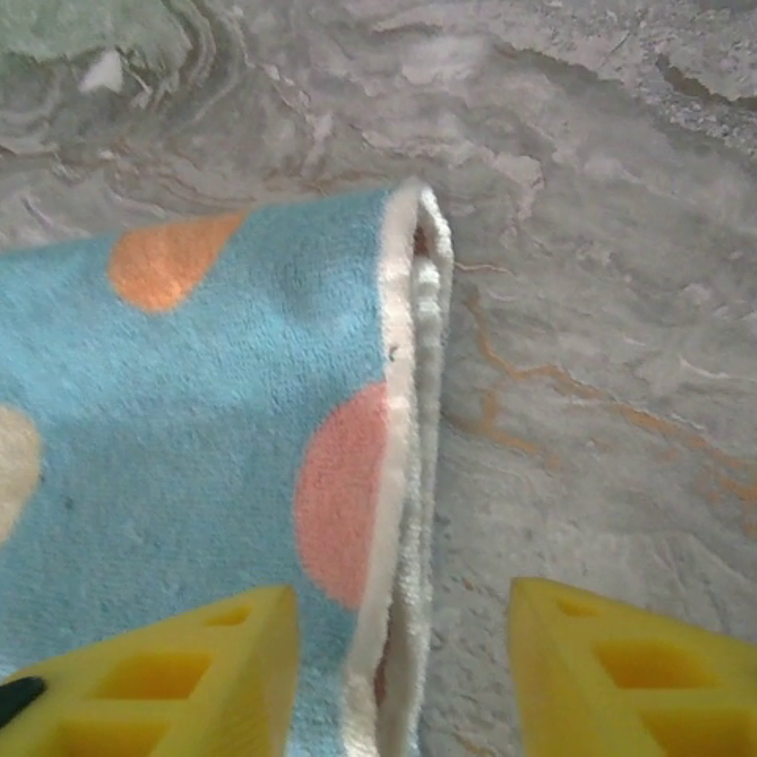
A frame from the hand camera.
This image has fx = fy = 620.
1. Report the distance the towel at (158,421) lies ahead of the fingertips along the gripper's heading.
about 5.9cm
2. Q: in the gripper frame, how should the end effector translate to align with the towel at (158,421)?
5.8cm left, 0.0cm up
